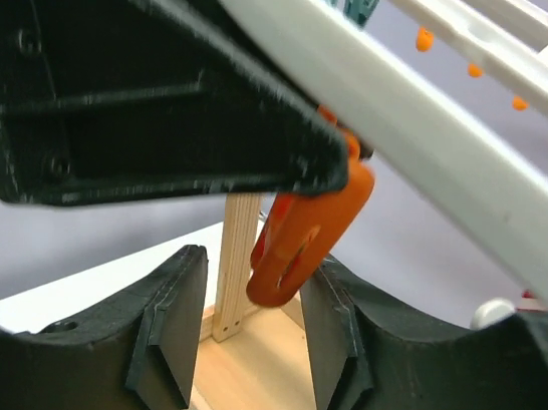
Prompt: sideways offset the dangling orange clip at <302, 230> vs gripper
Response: It comes to 0.014 meters to the right.

